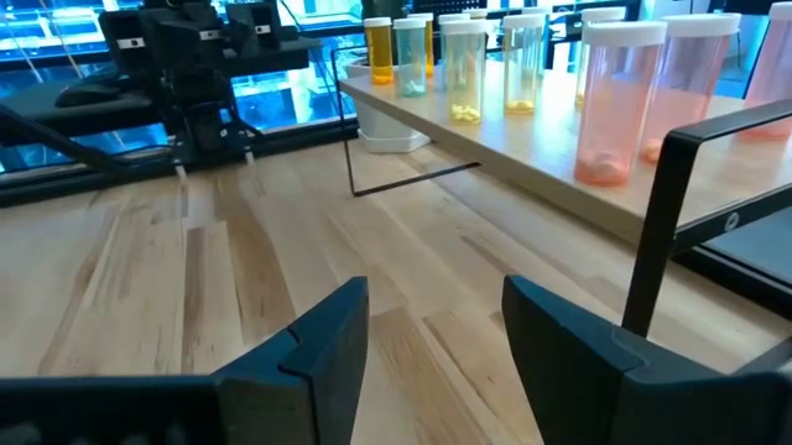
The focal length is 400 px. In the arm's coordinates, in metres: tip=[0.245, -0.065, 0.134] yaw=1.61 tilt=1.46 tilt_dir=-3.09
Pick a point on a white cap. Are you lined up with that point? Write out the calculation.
White cap: at (614, 32)
Going straight down, the gripper lands: below the picture
Error right in the picture ≈ 0.073 m
Error up in the picture ≈ 0.077 m
Picture right, in the arm's axes = (cos(yaw), sin(yaw)) = (cos(1.61), sin(1.61)) = (-0.039, 0.999)
Picture up, in the arm's axes = (-sin(yaw), cos(yaw)) = (-0.999, -0.039)
Move = error right × picture right + error up × picture up = 0.073 × (-0.039, 0.999) + 0.077 × (-0.999, -0.039) = (-0.080, 0.070) m
Target = tip + move = (0.245, -0.065) + (-0.080, 0.070) = (0.165, 0.005) m
Distance to move = √((-0.080)² + 0.070²) = 0.106 m
Lined up (within 0.02 m)? 0.106 ≥ 0.02, so no
